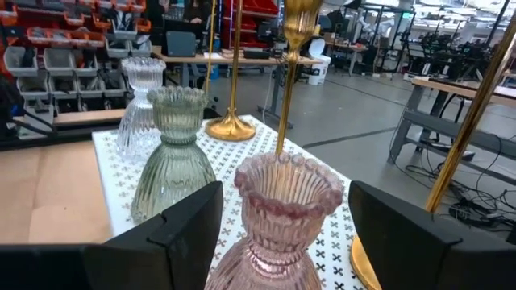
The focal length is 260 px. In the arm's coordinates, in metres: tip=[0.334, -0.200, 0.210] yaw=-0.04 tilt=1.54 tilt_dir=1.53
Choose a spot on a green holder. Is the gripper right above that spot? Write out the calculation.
Green holder: pixel (171, 153)
Spot straight below the gripper: (282, 201)
Gap right in the picture ≈ -0.069 m
Gap up in the picture ≈ 0.068 m
Picture right, in the arm's axes = (cos(yaw), sin(yaw)) = (cos(-0.04), sin(-0.04)) = (0.999, -0.040)
Picture up, in the arm's axes = (-sin(yaw), cos(yaw)) = (0.040, 0.999)
Move = gap right × picture right + gap up × picture up = -0.069 × (0.999, -0.040) + 0.068 × (0.040, 0.999) = (-0.066, 0.071) m
Target = tip + move = (0.334, -0.200) + (-0.066, 0.071) = (0.268, -0.129) m
Length of the move = √((-0.066)² + 0.071²) = 0.097 m
Lined up (within 0.02 m)? 0.097 ≥ 0.02, so no
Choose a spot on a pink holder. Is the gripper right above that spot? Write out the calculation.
Pink holder: pixel (286, 221)
Spot straight below the gripper: (282, 201)
Gap right in the picture ≈ -0.001 m
Gap up in the picture ≈ -0.020 m
Picture right, in the arm's axes = (cos(yaw), sin(yaw)) = (cos(-0.04), sin(-0.04)) = (0.999, -0.040)
Picture up, in the arm's axes = (-sin(yaw), cos(yaw)) = (0.040, 0.999)
Move = gap right × picture right + gap up × picture up = -0.001 × (0.999, -0.040) + (-0.020) × (0.040, 0.999) = (-0.002, -0.020) m
Target = tip + move = (0.334, -0.200) + (-0.002, -0.020) = (0.332, -0.220) m
Length of the move = √((-0.002)² + (-0.020)²) = 0.02010 m
Lined up (within 0.02 m)? 0.02010 ≥ 0.02, so no
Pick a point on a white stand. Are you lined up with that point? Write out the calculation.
White stand: pixel (105, 149)
Spot straight below the gripper: (282, 201)
Gap right in the picture ≈ -0.164 m
Gap up in the picture ≈ 0.154 m
Picture right, in the arm's axes = (cos(yaw), sin(yaw)) = (cos(-0.04), sin(-0.04)) = (0.999, -0.040)
Picture up, in the arm's axes = (-sin(yaw), cos(yaw)) = (0.040, 0.999)
Move = gap right × picture right + gap up × picture up = -0.164 × (0.999, -0.040) + 0.154 × (0.040, 0.999) = (-0.158, 0.160) m
Target = tip + move = (0.334, -0.200) + (-0.158, 0.160) = (0.176, -0.040) m
Length of the move = √((-0.158)² + 0.160²) = 0.225 m
Lined up (within 0.02 m)? 0.225 ≥ 0.02, so no
